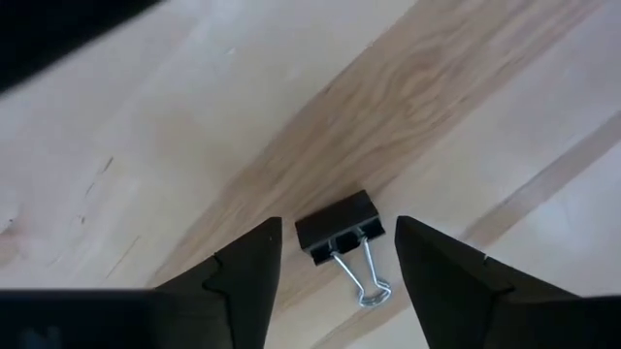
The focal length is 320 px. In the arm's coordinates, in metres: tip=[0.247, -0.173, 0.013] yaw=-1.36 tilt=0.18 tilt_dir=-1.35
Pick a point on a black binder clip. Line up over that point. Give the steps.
Black binder clip: at (341, 233)
Spot straight below the gripper: (331, 212)
Offset right in the image: about 0.003 m
Offset up in the image: about -0.007 m
Image right, in the arm's axes = (cos(yaw), sin(yaw)) = (cos(-1.36), sin(-1.36)) = (0.209, -0.978)
Image up, in the arm's axes = (-sin(yaw), cos(yaw)) = (0.978, 0.209)
Move = offset right * image right + offset up * image up = 0.003 * (0.209, -0.978) + (-0.007) * (0.978, 0.209) = (-0.006, -0.004) m
New position = tip + move = (0.247, -0.173) + (-0.006, -0.004) = (0.241, -0.177) m
Length of the move = sqrt((-0.006)^2 + (-0.004)^2) = 0.007 m
Lined up already (within 0.02 m)? 0.007 < 0.02, so yes
